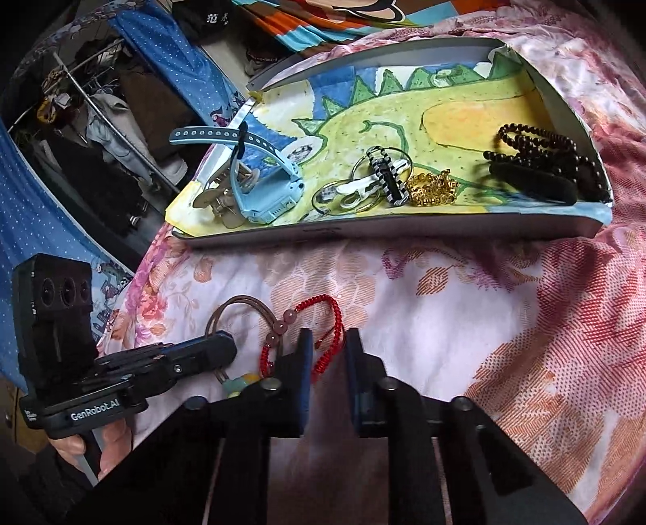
the point at 426,156 z distance from camera: 14.6 centimetres
the grey tray near 404,232 distance from lens: 12.4 centimetres
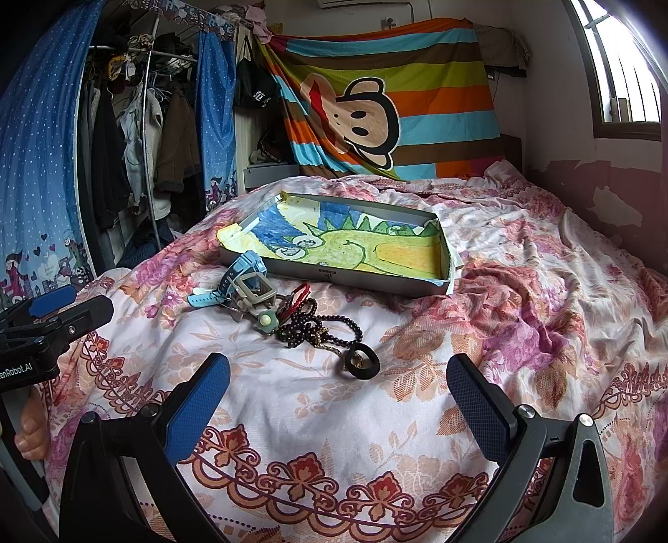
the shallow grey box near 347,280 z distance from camera: 34.2 centimetres
the grey watch near 253,293 distance from lens: 29.2 centimetres
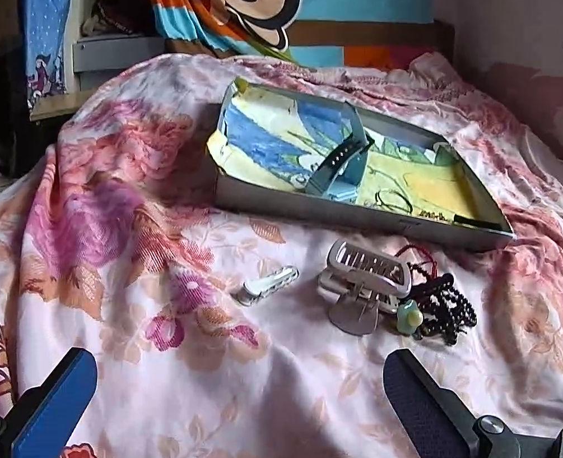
the floral pink bedspread near 145,424 z distance from camera: 13.7 centimetres
the shallow grey tray near 336,213 distance from lens: 30.5 centimetres
